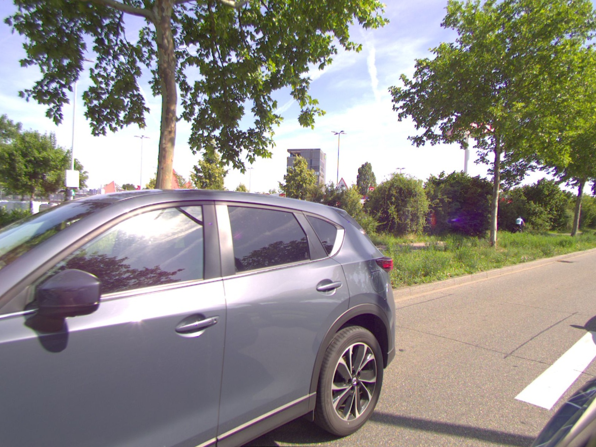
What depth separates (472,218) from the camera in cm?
3087

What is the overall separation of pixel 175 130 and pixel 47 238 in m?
3.64

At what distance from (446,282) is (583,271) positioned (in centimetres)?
604

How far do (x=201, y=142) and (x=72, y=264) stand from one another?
704 cm

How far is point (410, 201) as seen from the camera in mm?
23138

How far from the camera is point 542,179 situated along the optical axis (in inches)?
1849

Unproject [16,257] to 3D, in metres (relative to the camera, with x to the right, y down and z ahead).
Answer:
(-1.99, 0.23, 2.51)

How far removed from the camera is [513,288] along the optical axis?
334 inches

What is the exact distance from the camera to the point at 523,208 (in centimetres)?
3917

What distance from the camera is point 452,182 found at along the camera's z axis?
3053cm

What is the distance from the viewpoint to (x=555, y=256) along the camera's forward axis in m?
14.8

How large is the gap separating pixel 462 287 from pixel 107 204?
8165 mm

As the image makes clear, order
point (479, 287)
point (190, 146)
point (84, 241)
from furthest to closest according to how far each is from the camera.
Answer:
point (190, 146), point (479, 287), point (84, 241)

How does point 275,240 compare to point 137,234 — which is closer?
point 137,234

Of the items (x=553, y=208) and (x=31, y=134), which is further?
(x=553, y=208)

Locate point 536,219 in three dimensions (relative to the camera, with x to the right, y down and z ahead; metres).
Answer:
(28.05, -0.52, 45.12)

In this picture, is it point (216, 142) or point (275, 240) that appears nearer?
point (275, 240)

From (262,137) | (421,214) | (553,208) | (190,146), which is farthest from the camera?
(553,208)

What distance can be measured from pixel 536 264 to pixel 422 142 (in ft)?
21.5

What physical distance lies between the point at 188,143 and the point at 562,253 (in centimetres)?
1573

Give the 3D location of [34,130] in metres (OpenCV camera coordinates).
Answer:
(-20.37, -6.95, 27.51)

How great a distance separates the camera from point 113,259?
3035mm

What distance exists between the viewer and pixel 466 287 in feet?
28.2
